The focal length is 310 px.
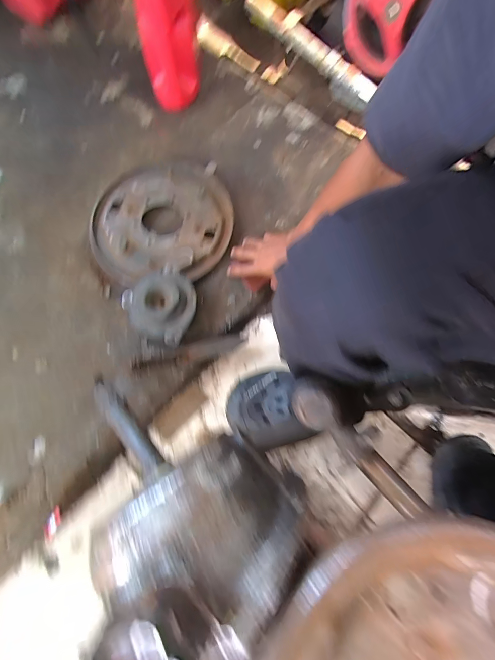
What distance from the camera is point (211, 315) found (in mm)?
647

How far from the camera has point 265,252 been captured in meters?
0.593

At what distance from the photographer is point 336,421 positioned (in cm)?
27.3

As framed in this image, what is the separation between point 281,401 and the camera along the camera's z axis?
0.549m

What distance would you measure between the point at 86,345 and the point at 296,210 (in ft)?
1.737

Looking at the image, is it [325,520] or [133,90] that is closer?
[325,520]

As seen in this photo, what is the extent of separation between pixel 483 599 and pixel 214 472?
0.711 feet

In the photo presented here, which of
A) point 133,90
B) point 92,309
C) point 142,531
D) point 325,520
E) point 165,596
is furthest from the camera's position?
point 133,90

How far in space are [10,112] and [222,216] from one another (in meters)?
0.621

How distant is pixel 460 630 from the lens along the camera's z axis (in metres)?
0.220

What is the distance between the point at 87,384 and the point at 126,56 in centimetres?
84.5

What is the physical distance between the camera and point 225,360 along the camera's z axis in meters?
0.631

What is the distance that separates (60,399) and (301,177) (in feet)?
2.280

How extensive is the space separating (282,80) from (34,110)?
0.633 metres

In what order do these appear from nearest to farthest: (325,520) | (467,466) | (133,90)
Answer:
(467,466) → (325,520) → (133,90)

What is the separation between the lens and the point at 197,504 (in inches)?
8.95

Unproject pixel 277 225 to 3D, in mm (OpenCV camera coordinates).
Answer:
(67, -234, 693)

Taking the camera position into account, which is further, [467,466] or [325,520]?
[325,520]

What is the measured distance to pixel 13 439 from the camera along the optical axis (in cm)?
55.3

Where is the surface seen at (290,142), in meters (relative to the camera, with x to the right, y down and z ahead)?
(0.103, -0.453, 0.748)

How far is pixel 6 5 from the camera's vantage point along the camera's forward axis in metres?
0.785

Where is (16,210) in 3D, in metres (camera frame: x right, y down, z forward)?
(-0.497, -0.258, 0.665)

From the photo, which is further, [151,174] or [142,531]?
[151,174]
